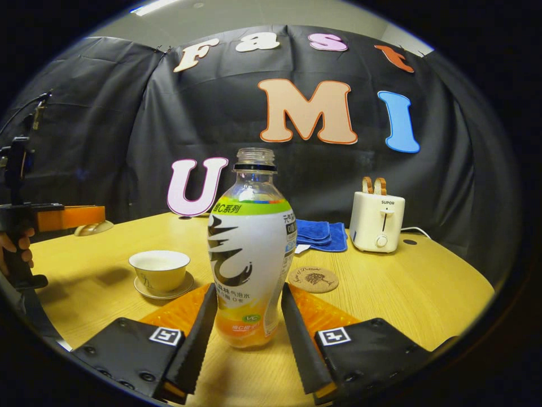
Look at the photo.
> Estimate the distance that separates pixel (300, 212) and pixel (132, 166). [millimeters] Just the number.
925
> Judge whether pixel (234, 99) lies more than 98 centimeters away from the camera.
no
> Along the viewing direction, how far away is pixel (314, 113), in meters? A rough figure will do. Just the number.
0.65
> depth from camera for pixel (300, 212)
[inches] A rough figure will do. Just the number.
29
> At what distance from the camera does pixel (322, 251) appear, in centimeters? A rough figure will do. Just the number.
46
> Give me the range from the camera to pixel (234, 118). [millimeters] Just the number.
686
